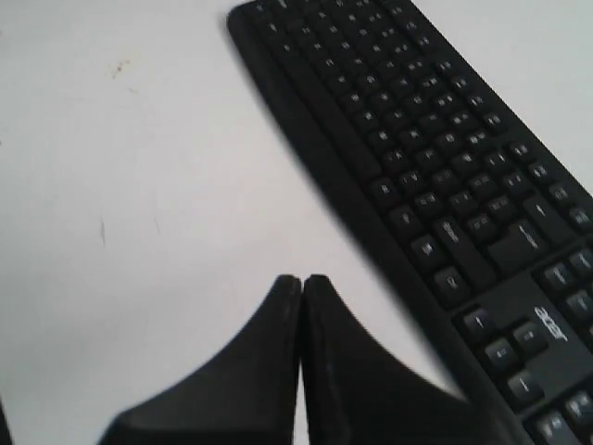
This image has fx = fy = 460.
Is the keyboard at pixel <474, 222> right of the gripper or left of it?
Right
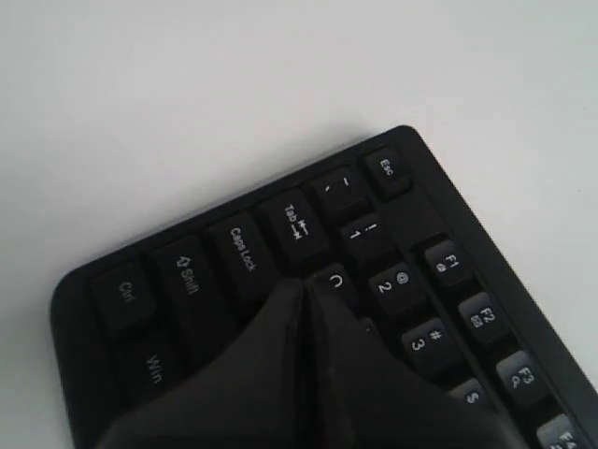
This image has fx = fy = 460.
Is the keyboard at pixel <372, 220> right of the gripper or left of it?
Right
